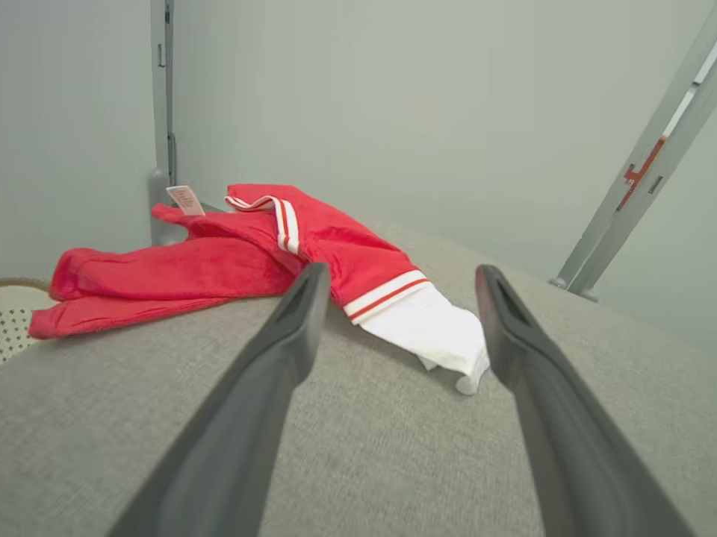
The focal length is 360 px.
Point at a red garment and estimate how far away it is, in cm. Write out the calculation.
Location: (243, 256)
Endpoints: (57, 265), (398, 249)
Span in pixels = sqrt((398 - 57)^2 + (265 - 249)^2) = 341 px
True span ≈ 27.4 cm
Depth = focal length * true span / span in pixels = 360 * 27.4 / 341 = 28.9 cm
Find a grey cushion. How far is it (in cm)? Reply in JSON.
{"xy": [40, 446], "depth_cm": 17.5}
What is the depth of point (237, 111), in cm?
83.9
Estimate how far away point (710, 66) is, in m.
0.56
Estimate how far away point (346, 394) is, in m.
0.24
